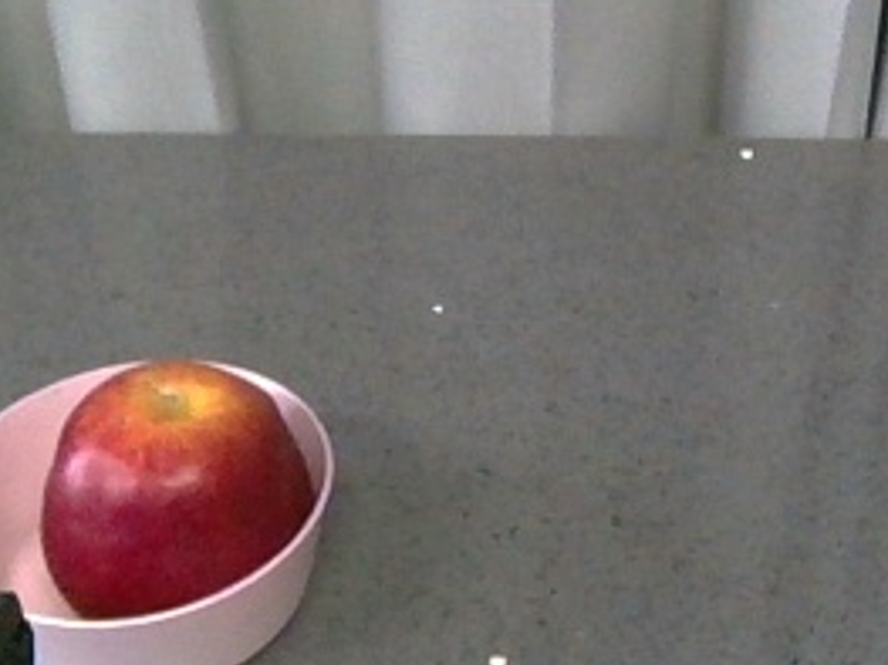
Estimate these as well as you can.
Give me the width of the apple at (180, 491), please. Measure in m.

0.078 meters

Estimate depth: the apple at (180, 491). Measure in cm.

37.8 centimeters

